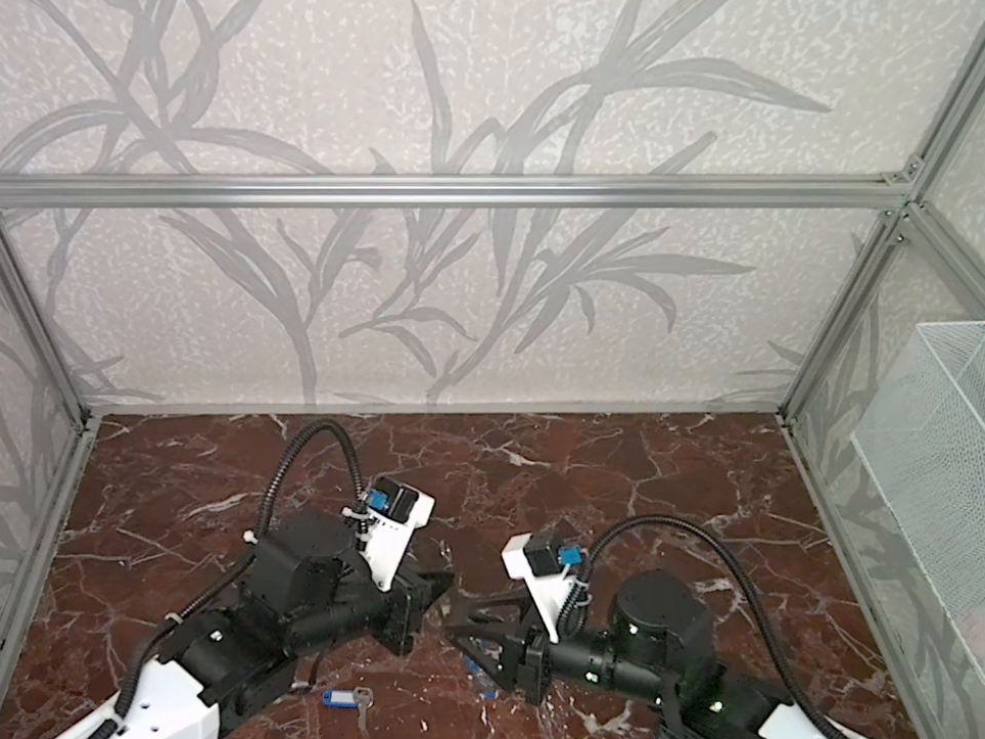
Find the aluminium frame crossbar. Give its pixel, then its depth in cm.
(853, 193), 97.3 cm
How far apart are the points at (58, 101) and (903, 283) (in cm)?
112.2
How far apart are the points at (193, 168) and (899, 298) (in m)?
0.967
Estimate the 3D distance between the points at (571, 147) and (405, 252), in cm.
26.0
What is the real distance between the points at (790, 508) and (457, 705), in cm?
61.1
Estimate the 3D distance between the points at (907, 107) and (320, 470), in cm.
89.7
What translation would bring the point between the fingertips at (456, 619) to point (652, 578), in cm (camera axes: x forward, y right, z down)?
-12.0, 15.0, -5.7
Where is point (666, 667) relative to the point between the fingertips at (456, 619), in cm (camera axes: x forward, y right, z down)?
-13.0, 15.8, 1.3
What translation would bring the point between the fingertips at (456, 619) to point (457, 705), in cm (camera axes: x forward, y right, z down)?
19.2, 1.5, 14.1
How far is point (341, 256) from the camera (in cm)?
106.9
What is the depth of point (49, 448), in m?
1.218
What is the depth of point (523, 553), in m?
0.642
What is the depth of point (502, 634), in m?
0.660
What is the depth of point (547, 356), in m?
1.223
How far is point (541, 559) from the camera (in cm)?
63.3
